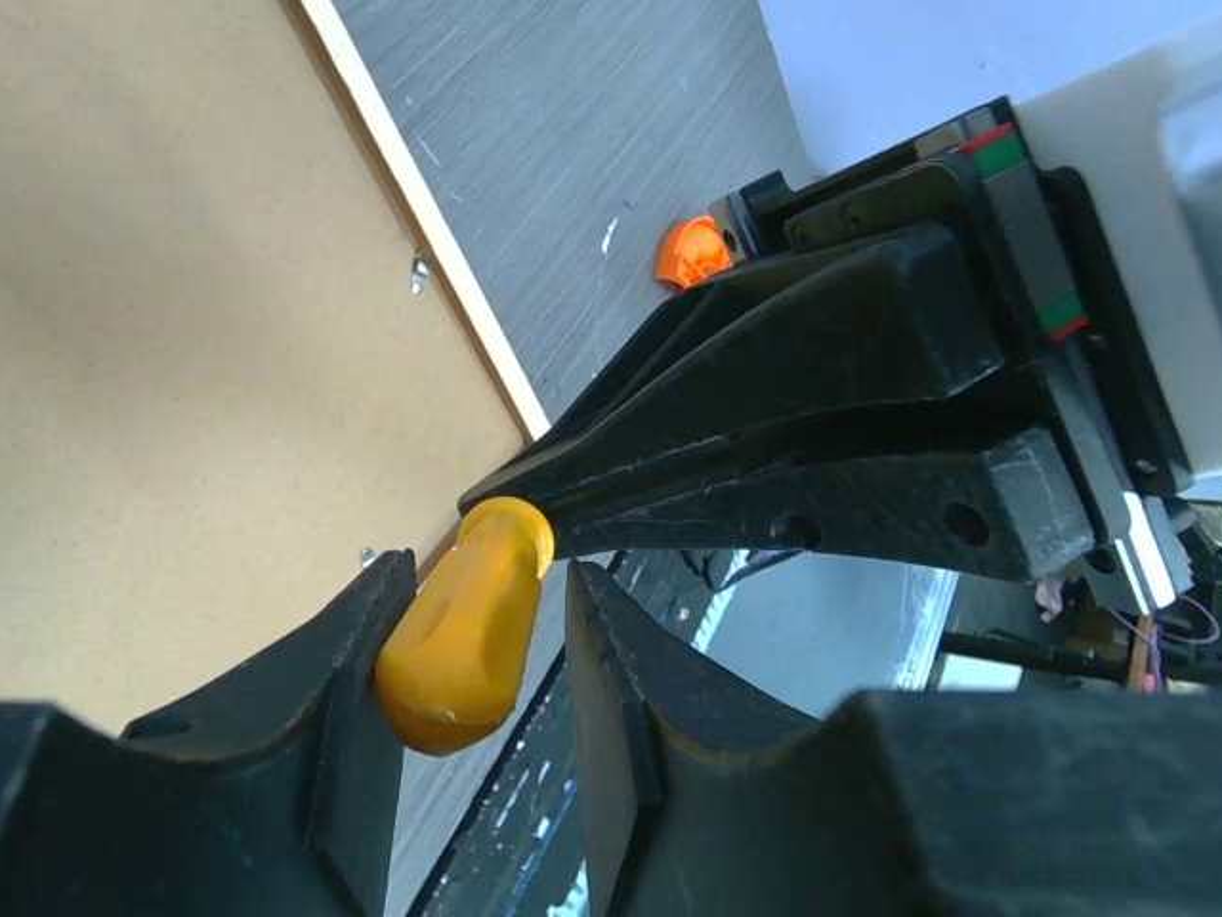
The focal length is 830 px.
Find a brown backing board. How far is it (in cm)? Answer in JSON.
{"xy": [86, 390], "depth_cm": 28.6}
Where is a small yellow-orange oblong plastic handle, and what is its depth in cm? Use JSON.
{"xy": [451, 658], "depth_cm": 10.8}
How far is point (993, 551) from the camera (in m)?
0.122
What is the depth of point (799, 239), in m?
0.153
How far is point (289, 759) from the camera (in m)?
0.062
